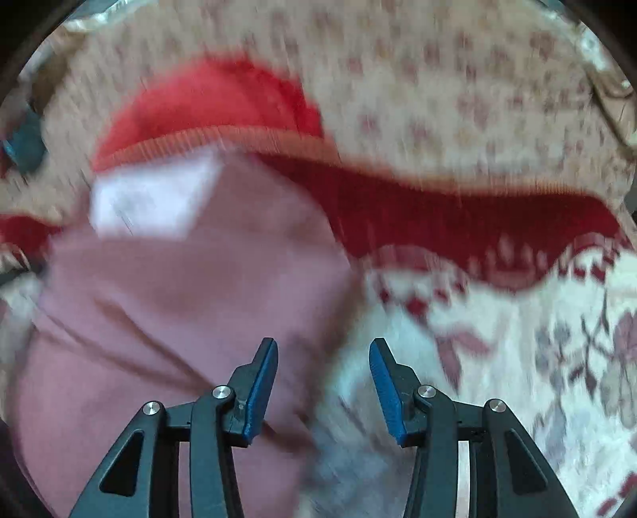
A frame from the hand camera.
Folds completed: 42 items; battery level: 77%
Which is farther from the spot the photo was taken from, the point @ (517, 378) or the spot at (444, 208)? the spot at (444, 208)
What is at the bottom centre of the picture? A black gripper with blue pads
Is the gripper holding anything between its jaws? No, there is nothing held between the gripper's jaws.
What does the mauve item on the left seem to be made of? Soft fabric
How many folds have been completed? 42 items have been folded.
